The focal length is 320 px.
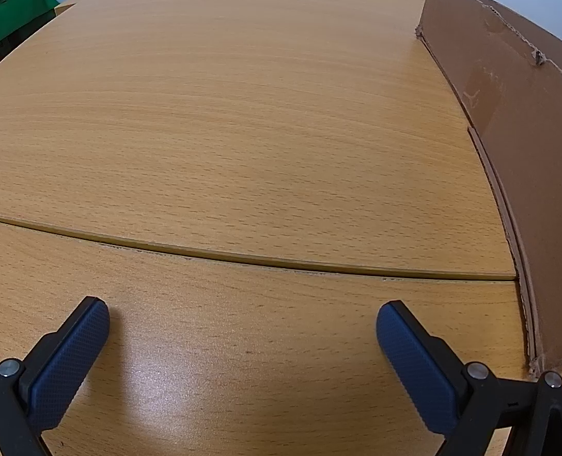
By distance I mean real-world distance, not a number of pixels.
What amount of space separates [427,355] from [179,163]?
0.461 feet

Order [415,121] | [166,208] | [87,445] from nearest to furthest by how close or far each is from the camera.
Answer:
[87,445] < [166,208] < [415,121]

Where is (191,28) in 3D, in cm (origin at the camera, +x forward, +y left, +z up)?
(24.9, 8.0, 18.9)

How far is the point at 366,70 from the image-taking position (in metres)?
0.223

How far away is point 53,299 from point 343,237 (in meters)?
0.131

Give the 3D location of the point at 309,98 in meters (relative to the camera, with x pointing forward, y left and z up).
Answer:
(0.193, -0.020, 0.083)

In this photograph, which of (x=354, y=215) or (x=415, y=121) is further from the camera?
(x=415, y=121)

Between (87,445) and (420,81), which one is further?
(420,81)

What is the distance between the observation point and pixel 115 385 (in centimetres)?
9.6

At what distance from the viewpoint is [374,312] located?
0.122m

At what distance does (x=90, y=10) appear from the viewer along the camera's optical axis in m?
0.299

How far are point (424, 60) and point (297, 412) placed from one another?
306 millimetres

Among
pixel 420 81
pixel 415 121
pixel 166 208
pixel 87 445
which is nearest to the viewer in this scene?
pixel 87 445

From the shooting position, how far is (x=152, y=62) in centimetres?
21.0

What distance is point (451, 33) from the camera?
0.212 m

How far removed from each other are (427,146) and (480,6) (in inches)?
4.96

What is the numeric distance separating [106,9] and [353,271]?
43.0cm

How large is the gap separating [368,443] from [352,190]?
4.52 inches

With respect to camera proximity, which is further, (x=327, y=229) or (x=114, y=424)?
(x=327, y=229)

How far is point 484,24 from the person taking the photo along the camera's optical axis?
15.7 cm

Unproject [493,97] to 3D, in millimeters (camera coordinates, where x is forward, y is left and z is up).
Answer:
(164, -145, 82)

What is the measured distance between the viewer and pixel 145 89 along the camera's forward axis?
0.189 metres

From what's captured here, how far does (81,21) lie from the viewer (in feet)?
0.898
